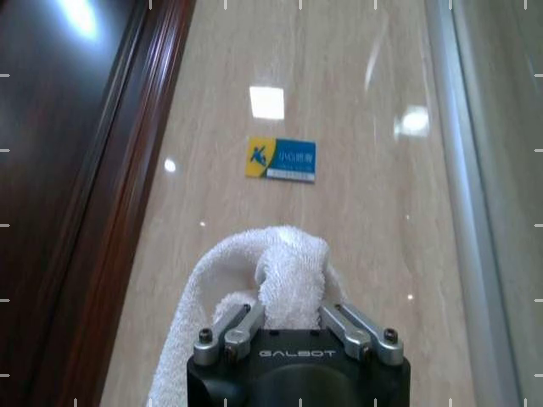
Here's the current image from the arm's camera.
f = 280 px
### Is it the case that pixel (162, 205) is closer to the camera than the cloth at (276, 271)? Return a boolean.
false

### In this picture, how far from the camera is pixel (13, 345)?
49.2 centimetres

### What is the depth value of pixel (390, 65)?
56.0 centimetres

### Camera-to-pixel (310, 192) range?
47.3 centimetres

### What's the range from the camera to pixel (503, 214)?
41.7 centimetres

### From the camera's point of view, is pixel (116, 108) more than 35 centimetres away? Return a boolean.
true

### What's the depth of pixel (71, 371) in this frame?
37.5 centimetres

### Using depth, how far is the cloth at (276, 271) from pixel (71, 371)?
36.8 centimetres

